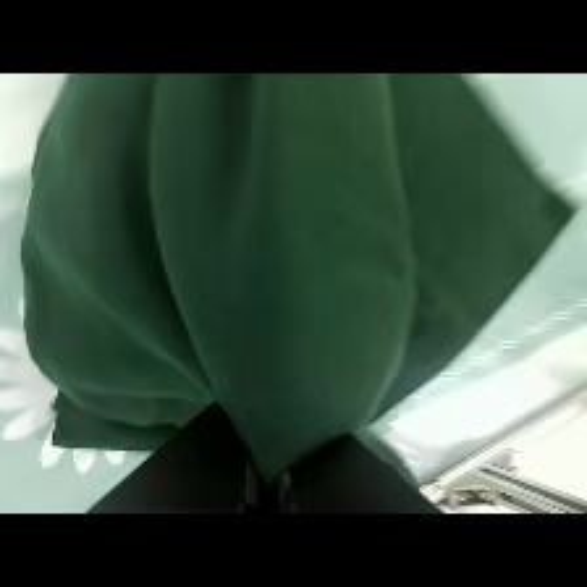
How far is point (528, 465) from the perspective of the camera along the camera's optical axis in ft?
1.747

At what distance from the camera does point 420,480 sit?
0.496 m

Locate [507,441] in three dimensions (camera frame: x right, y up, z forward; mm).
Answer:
(198, -117, 534)

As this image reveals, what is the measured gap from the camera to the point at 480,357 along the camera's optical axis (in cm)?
52.5

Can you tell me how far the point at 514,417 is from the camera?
0.542 metres

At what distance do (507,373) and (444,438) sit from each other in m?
0.086

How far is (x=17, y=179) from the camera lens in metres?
0.367

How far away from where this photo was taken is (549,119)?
54.3 centimetres

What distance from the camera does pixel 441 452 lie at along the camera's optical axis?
1.655 feet

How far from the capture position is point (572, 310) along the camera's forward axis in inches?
22.45

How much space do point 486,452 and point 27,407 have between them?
1.183 ft

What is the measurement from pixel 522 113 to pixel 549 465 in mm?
305

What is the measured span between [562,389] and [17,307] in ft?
1.515

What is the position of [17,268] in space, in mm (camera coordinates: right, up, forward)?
(-149, 20, 365)

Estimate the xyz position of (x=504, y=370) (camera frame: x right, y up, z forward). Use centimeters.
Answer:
(19.7, -5.7, 53.7)

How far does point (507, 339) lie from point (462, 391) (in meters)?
0.065

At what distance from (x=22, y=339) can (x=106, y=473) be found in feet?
0.319

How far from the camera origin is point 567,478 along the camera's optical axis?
0.566 m
